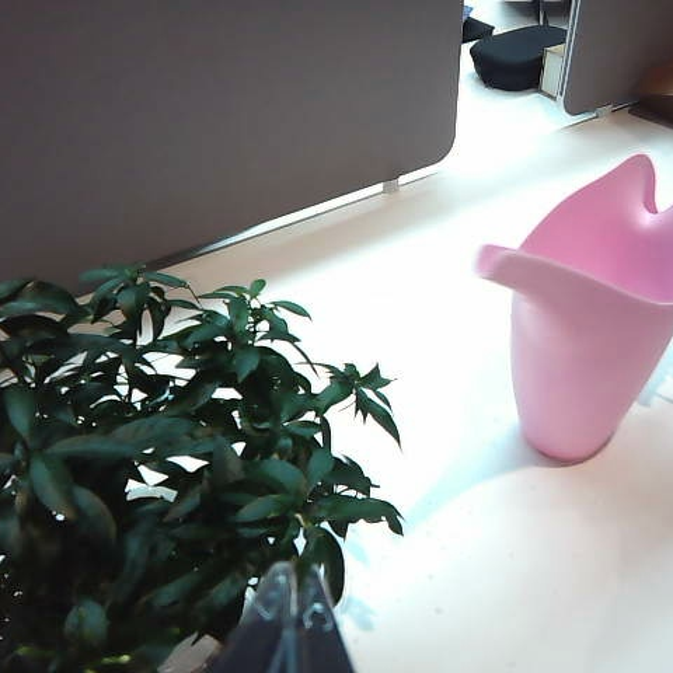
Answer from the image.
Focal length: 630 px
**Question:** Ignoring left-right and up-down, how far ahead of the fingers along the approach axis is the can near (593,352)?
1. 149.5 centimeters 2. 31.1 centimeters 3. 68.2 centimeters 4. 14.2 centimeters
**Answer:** 2

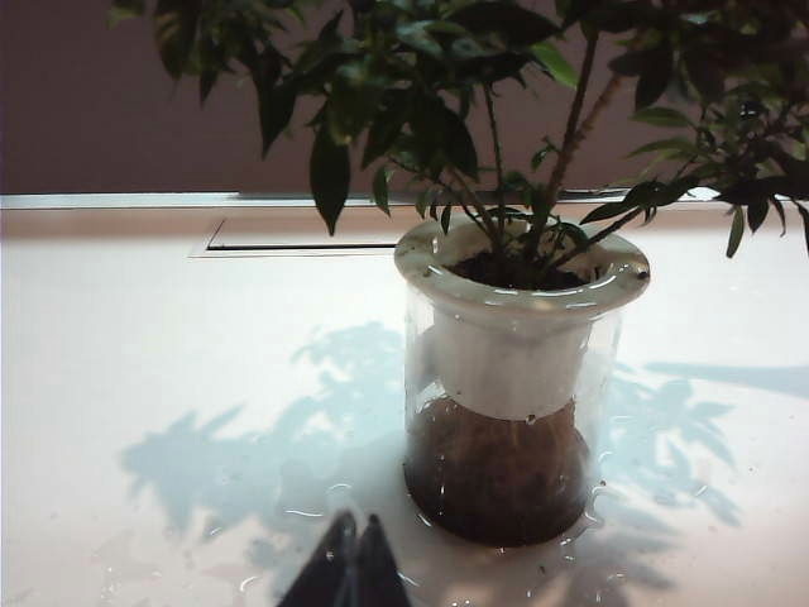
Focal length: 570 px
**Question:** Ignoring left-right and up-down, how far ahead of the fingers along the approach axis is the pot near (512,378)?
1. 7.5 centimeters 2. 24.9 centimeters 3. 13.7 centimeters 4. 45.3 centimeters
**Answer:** 3

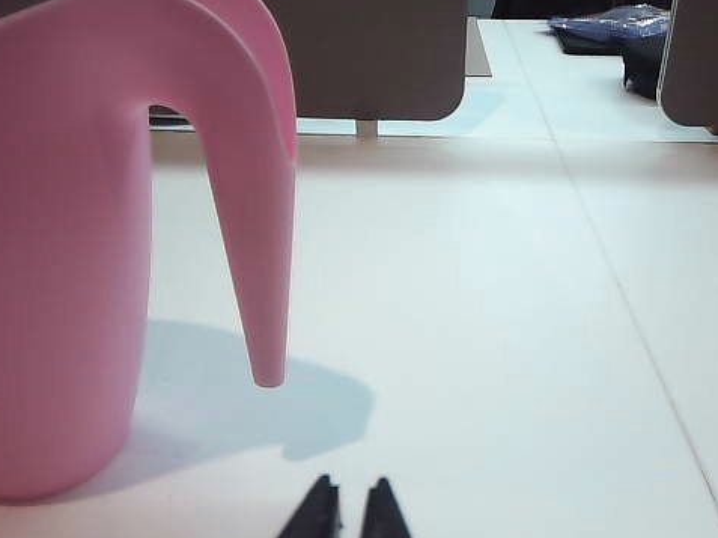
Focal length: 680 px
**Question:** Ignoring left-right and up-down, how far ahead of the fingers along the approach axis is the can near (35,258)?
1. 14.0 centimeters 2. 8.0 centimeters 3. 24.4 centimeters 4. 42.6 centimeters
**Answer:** 1

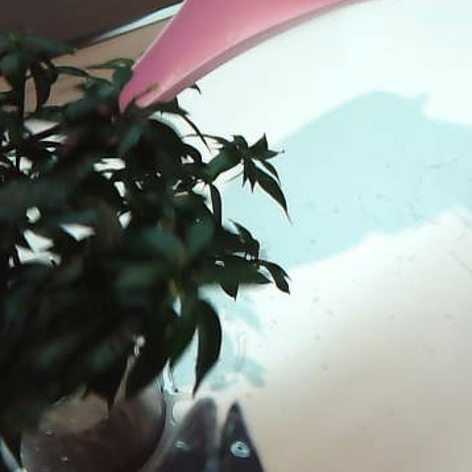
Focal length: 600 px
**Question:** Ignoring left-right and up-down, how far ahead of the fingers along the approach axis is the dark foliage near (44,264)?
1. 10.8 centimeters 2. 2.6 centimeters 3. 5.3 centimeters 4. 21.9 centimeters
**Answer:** 1

